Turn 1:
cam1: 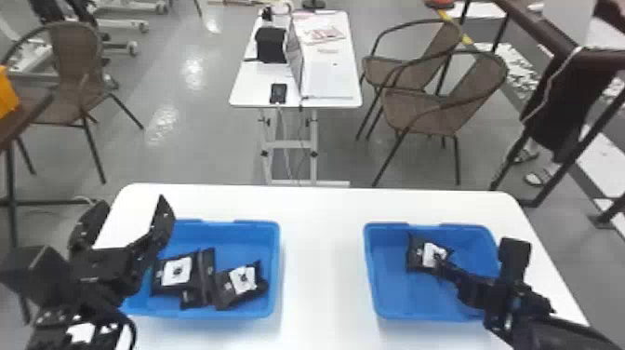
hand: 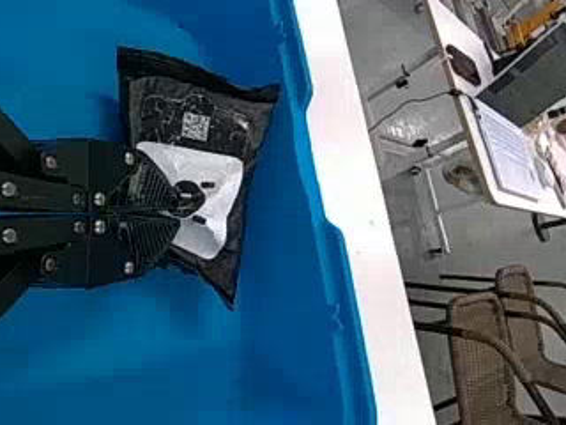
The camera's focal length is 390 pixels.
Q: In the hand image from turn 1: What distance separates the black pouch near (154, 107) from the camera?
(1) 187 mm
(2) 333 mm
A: (1) 187 mm
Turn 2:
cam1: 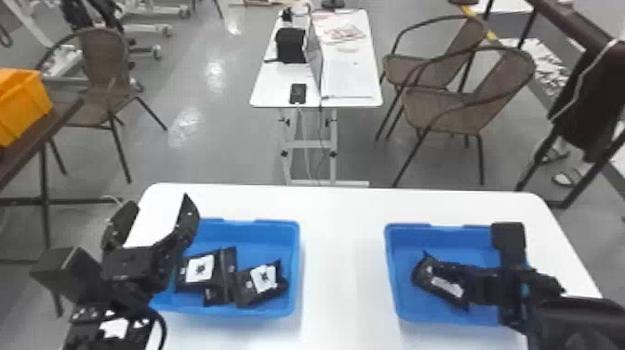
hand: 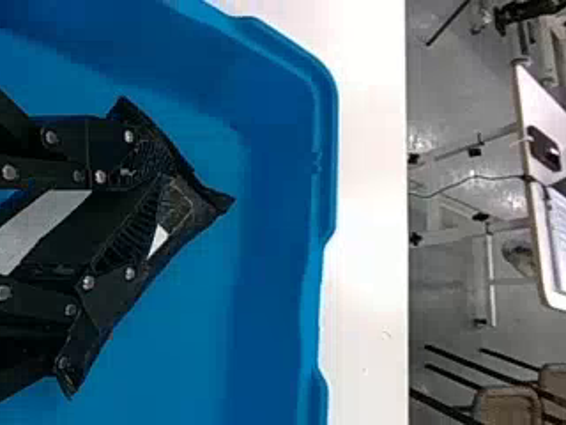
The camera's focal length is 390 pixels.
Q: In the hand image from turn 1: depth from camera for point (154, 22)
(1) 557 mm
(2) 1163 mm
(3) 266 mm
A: (3) 266 mm
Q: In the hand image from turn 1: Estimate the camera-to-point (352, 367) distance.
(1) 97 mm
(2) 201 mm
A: (2) 201 mm
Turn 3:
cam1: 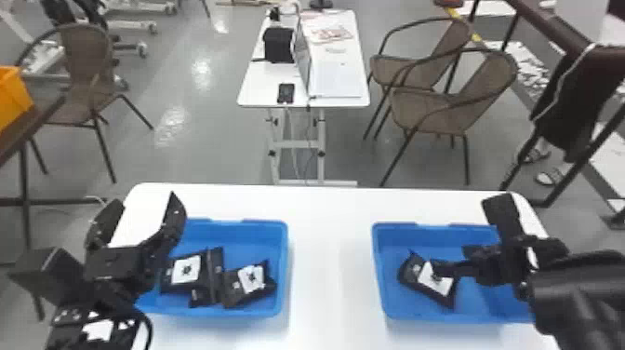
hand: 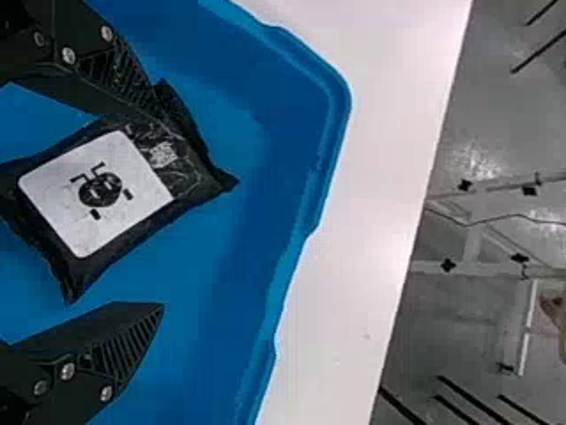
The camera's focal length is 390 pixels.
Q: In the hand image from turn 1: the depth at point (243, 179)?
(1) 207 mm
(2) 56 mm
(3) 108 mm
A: (1) 207 mm
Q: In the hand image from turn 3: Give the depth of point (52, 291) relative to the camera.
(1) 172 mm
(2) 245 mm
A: (2) 245 mm
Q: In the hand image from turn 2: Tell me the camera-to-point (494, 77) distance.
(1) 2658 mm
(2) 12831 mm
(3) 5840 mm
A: (1) 2658 mm
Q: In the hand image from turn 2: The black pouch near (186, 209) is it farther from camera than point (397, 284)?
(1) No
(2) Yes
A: (1) No
